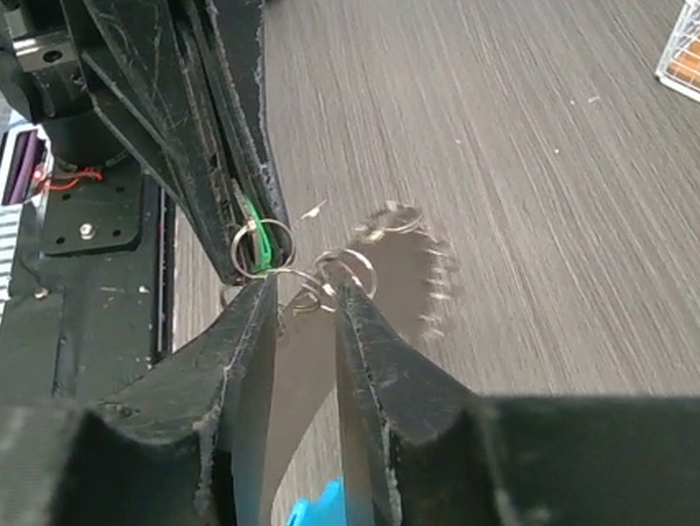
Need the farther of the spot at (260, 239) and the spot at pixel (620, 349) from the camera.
The farther one is the spot at pixel (620, 349).
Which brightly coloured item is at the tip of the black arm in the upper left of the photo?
A small green item
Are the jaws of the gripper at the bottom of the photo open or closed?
Partly open
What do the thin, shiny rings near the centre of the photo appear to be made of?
They appear to be made of metal.
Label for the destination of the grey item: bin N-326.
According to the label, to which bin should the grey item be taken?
The grey item should be taken to bin N-326.
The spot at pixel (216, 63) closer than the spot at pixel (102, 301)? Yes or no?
Yes.
